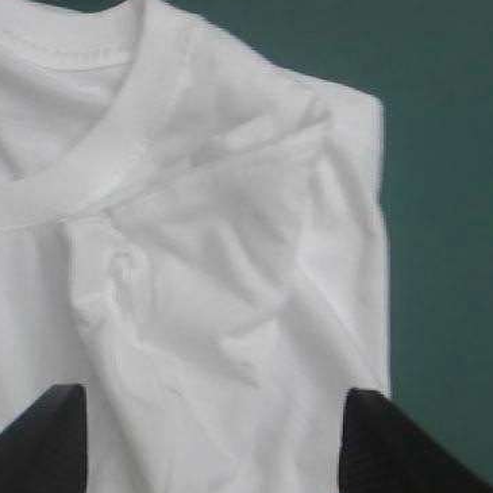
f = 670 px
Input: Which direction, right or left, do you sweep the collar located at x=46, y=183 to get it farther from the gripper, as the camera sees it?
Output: Left.
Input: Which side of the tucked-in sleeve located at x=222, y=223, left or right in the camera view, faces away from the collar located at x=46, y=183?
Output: Right.
